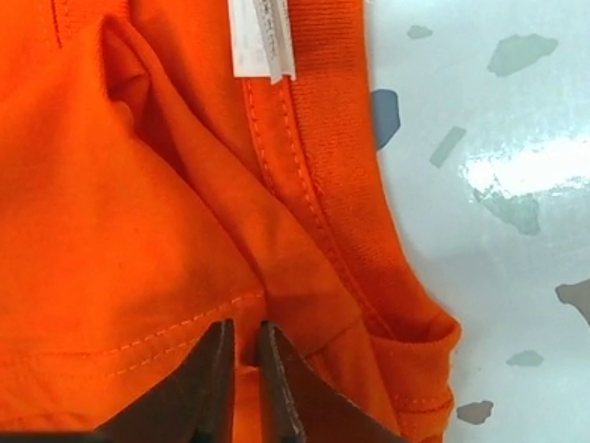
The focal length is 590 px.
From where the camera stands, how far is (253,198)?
14.5 cm

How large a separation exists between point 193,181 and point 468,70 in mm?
69

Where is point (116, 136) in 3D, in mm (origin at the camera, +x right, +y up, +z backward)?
(-43, 20, -140)

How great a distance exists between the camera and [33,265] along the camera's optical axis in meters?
0.16

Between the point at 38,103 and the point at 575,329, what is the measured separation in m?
0.15

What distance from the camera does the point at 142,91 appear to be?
14.4 centimetres

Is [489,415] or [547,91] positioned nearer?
[547,91]

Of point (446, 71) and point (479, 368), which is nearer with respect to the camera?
point (446, 71)

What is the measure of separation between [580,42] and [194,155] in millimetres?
89

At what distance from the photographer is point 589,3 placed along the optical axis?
0.13 m

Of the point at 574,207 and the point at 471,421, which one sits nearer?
the point at 574,207

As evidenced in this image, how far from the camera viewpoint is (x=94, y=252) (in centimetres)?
15.6

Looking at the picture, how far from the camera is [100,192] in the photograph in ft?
0.48

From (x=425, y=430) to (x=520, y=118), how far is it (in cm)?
8.1

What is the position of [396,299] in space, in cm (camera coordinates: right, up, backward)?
(2.6, -2.0, -15.5)

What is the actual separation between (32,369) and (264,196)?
93 mm

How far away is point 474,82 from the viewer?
141mm

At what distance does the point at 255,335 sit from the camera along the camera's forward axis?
0.15 meters

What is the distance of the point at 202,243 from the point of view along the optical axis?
14.3 cm

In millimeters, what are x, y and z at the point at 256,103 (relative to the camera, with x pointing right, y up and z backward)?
(-10, 28, -145)

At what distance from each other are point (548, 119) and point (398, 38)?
3.9 centimetres
